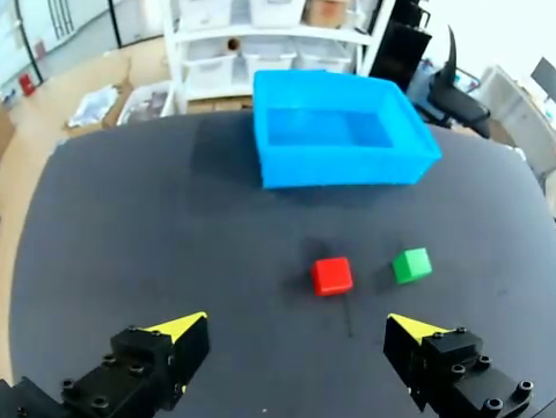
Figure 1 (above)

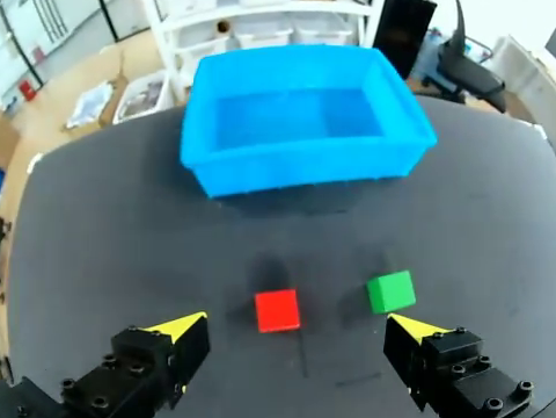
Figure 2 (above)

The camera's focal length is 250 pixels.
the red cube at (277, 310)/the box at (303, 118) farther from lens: The box
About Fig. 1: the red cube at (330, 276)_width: 3.7 centimetres
